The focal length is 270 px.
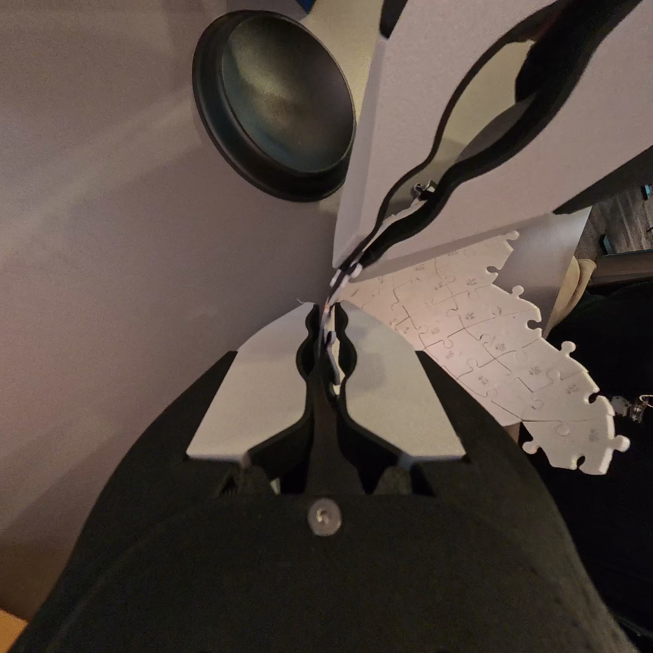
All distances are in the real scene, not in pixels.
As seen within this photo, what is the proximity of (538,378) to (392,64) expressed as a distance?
158 millimetres

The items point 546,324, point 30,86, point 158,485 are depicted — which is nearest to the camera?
point 158,485

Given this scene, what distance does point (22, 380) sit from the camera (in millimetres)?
104

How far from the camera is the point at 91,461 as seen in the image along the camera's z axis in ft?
0.38

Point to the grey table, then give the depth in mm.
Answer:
[106, 247], 114 mm

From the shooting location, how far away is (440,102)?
6.3 centimetres

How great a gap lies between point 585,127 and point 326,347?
0.10 m

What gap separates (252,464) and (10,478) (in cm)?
11.3

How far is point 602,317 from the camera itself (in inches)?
12.69

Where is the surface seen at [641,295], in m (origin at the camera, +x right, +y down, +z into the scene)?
(0.348, -0.035, 0.303)

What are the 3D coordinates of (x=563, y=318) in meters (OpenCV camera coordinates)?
(0.313, -0.011, 0.362)

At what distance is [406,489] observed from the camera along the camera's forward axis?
5.6 cm

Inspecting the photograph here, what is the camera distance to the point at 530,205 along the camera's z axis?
71mm

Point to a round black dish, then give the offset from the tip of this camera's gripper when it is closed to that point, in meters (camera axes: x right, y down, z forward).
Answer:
(272, 106), offset (-0.026, -0.096, -0.011)

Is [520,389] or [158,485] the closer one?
[158,485]

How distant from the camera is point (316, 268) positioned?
163mm

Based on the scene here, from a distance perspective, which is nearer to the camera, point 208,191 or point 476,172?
point 476,172

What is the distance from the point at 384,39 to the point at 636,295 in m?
0.42

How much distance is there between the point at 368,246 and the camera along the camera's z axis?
0.10 metres
